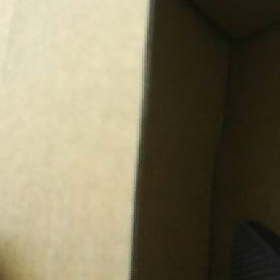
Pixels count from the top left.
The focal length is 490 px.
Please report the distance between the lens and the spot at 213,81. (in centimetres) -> approximately 24.6 cm
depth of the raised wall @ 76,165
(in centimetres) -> approximately 10.0 cm
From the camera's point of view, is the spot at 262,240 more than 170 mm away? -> nope
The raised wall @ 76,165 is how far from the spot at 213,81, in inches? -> approximately 6.2 in
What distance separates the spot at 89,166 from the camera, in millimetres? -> approximately 97 mm
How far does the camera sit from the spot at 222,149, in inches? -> approximately 9.3 in
